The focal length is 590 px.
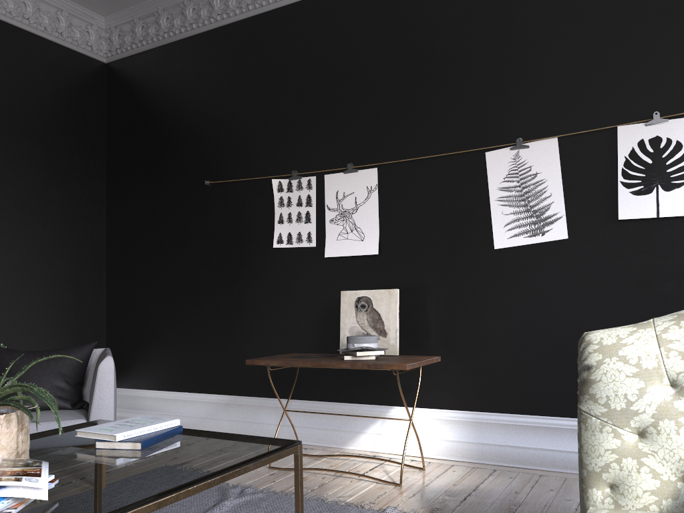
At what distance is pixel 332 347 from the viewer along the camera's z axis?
450 cm

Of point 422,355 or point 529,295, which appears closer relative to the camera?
point 529,295

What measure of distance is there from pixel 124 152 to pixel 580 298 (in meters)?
4.33

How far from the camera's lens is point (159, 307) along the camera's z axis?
540cm

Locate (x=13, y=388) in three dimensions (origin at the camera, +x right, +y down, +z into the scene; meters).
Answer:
(-0.96, 0.35, 1.74)

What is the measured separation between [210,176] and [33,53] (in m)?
1.92

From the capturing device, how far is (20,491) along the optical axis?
4.49 ft

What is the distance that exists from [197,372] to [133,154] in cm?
219

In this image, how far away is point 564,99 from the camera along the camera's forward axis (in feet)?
12.3

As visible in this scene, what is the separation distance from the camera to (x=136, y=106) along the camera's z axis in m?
5.67

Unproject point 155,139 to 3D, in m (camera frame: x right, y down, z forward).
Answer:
(-1.73, -1.20, 5.52)

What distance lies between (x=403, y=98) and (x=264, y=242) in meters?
1.58

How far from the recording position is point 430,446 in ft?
13.3

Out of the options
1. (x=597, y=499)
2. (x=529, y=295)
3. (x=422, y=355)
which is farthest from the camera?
(x=422, y=355)

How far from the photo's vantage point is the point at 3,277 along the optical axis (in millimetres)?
4887

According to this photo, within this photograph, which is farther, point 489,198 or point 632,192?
point 489,198

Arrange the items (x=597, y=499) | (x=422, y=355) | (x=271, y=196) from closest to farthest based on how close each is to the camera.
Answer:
(x=597, y=499) → (x=422, y=355) → (x=271, y=196)

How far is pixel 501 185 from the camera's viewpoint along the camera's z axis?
3.92 m

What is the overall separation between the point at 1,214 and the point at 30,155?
61 cm

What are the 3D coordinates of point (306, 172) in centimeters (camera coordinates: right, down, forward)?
(-28, -76, 468)

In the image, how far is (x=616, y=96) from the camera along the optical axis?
3.61m

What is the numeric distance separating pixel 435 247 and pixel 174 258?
2481 mm

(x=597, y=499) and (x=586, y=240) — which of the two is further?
(x=586, y=240)
